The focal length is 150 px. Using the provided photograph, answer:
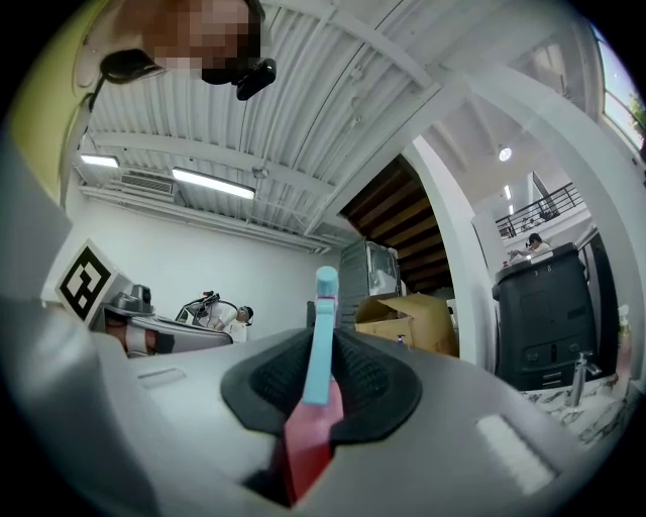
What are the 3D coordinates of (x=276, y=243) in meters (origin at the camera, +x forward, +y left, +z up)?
(3.170, 1.054, 0.254)

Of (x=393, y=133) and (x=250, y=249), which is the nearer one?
(x=393, y=133)

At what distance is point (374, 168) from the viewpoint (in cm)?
151.9

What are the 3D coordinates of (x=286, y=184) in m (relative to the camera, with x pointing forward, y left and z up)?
(2.098, 0.578, 1.058)

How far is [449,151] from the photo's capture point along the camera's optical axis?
2730 millimetres

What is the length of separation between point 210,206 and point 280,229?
1.523m

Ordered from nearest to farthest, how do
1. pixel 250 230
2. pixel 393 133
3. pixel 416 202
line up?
pixel 393 133 → pixel 416 202 → pixel 250 230

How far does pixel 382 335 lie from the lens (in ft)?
2.744

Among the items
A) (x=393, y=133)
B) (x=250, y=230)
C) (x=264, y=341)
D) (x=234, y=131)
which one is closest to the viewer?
(x=264, y=341)

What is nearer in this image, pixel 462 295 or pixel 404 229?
pixel 462 295

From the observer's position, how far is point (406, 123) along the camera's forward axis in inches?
39.63

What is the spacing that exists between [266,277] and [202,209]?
1979 mm

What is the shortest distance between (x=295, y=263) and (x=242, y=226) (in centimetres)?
130.1

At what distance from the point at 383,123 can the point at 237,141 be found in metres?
1.643

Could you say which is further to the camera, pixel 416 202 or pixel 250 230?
pixel 250 230

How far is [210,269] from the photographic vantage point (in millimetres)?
2387

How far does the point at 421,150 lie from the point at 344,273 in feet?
5.217

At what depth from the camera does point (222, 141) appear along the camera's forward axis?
138.4cm

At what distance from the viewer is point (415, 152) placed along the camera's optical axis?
1.118 meters

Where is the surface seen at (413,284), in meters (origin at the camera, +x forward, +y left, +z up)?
(2.698, -1.713, -0.556)

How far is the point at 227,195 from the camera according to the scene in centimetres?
228.5

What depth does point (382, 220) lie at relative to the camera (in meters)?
2.232

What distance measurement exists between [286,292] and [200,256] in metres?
1.778
